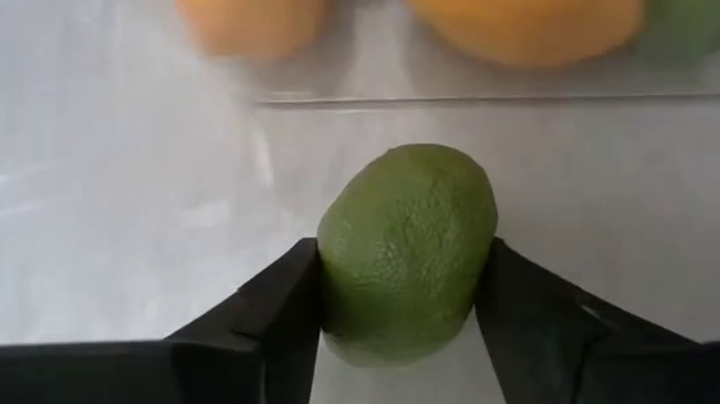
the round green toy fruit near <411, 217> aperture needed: 3.6cm
